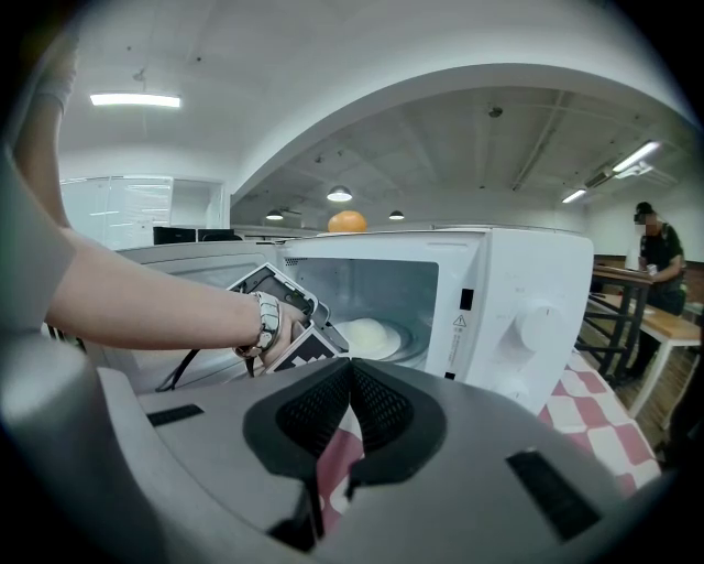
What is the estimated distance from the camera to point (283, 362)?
0.131 meters

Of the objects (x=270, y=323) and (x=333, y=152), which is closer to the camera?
(x=270, y=323)

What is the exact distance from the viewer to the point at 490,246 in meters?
0.113

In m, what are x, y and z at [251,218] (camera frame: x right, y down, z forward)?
(-3.047, -1.845, 4.300)

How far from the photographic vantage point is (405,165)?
10.699ft

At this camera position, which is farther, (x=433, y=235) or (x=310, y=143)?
(x=310, y=143)

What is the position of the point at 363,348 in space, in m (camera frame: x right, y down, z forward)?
(0.017, 0.127, 0.299)

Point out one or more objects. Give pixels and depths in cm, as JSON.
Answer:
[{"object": "plate", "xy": [392, 340], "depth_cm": 32.2}]

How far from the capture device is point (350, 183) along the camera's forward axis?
162.47 inches

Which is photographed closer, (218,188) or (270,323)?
(270,323)

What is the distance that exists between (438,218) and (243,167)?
4.866m

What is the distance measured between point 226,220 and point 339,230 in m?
3.266

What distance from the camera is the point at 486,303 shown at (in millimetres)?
117

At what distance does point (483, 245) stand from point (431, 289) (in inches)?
11.17

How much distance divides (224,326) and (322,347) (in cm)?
8.5

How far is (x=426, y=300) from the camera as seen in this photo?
409 mm

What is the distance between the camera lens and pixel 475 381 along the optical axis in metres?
0.126

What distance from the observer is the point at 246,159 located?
6.504 ft
